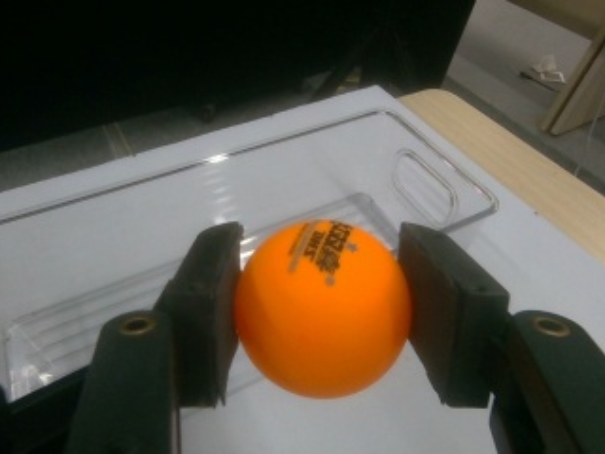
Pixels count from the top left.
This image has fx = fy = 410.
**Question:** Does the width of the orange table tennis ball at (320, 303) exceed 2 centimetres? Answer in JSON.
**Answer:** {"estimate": true}

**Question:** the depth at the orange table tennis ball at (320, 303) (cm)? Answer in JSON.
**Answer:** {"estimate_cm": 7}

